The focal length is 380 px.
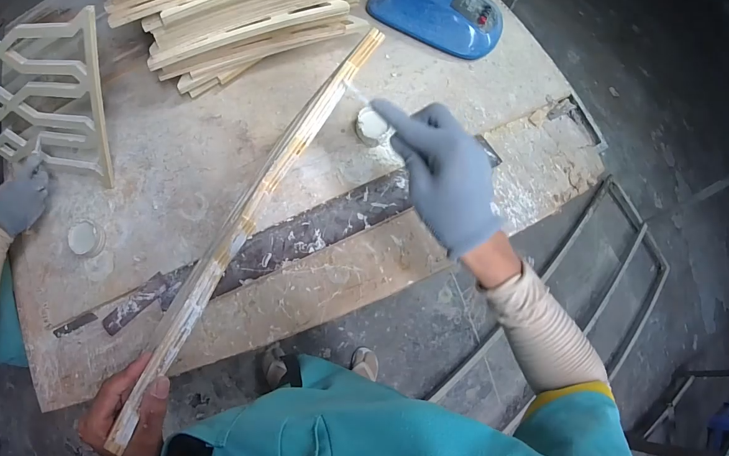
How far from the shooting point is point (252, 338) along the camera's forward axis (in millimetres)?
527

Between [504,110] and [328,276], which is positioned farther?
[504,110]

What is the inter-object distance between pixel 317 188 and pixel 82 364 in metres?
0.506

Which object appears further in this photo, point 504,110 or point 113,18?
point 504,110

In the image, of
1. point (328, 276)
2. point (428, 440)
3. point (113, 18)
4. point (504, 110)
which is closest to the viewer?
point (428, 440)

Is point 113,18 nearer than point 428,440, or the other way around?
point 428,440

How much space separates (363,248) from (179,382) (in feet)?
3.543

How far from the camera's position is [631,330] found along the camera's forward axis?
1.591m

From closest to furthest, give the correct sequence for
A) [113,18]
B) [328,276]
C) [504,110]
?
[113,18]
[328,276]
[504,110]

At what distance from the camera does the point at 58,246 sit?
0.511m

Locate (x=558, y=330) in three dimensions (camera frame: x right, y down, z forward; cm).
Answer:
(19.1, 9.4, 32.3)

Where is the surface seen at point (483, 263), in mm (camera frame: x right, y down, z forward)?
(101, 28, 310)

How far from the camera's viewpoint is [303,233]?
59.5cm

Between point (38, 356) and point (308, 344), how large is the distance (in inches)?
38.30

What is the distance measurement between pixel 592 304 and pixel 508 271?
1.625 metres

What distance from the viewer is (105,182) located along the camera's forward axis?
54.3 centimetres

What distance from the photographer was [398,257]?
0.599 metres

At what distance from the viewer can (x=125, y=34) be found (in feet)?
2.072

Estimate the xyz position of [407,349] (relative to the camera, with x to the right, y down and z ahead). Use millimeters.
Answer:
(173, 454, 1391)

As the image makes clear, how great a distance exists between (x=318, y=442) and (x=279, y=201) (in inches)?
16.61

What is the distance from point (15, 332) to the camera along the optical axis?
48.0 centimetres

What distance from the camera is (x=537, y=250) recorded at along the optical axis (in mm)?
1567

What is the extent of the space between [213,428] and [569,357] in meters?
0.327
